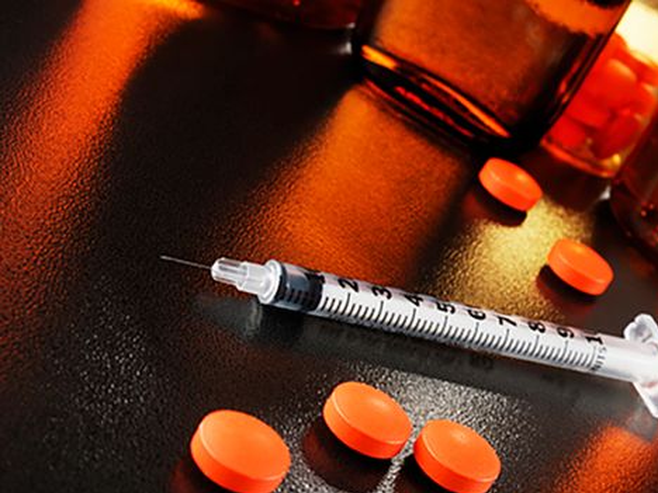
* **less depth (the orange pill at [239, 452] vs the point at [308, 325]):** orange pill at [239, 452]
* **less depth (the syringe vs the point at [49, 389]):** point at [49, 389]
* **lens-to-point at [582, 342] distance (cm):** 38.4
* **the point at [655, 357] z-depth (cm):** 38.8
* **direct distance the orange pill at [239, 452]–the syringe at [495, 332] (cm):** 8.1
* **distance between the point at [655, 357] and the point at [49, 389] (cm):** 12.8
